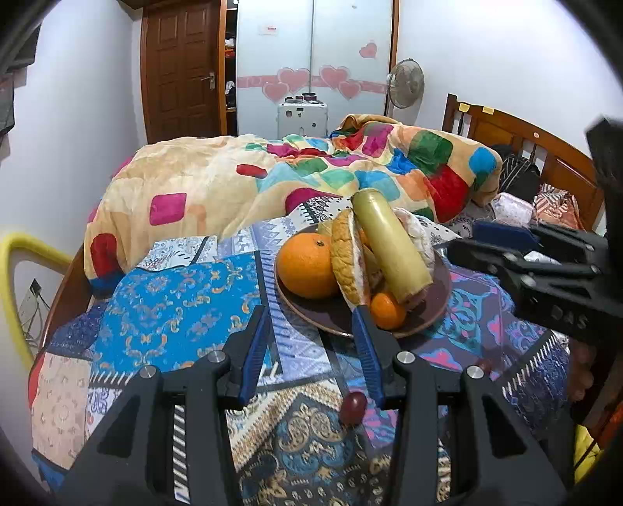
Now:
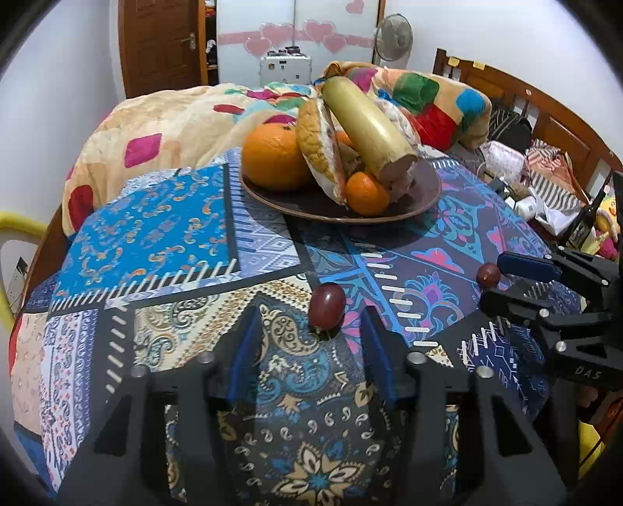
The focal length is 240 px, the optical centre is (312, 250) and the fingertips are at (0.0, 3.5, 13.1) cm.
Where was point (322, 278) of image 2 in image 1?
[349, 382]
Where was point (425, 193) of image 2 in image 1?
[437, 297]
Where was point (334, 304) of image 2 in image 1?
[358, 406]
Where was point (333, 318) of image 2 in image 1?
[357, 416]
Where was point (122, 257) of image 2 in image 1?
[168, 345]
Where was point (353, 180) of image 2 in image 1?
[377, 301]
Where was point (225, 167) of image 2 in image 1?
[256, 256]
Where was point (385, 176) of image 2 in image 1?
[404, 300]
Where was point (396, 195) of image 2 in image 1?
[411, 306]
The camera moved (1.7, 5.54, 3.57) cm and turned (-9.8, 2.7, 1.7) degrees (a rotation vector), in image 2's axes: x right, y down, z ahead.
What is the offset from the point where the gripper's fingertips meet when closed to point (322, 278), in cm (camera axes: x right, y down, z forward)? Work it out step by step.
In image 1: (349, 382)
Lens distortion: too large to triangulate
Depth by eye ≈ 14.6 cm
Right of the camera = (x - centre x) * depth / focal length = (322 - 312) * 14.6 / 240 = 0.6 cm
Down from the camera = (y - centre y) * depth / focal length = (278 - 250) * 14.6 / 240 = 1.7 cm
Offset = (right, down, depth) - fingertips = (0.6, 1.7, 14.6) - (0.0, 3.5, 13.1) = (0.6, -1.8, 1.5) cm
Is that point where the fingertips would close? no
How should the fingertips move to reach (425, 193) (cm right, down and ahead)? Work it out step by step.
In image 1: (437, 297)
Lens distortion: too large to triangulate
Depth by eye ≈ 18.9 cm
Right of the camera ≈ 9.9 cm
Down from the camera ≈ -5.0 cm
Offset = (right, down, depth) - fingertips = (9.9, -5.0, 18.9) - (0.0, 3.5, 13.1) = (9.9, -8.5, 5.8) cm
Is that point where the fingertips would close? no
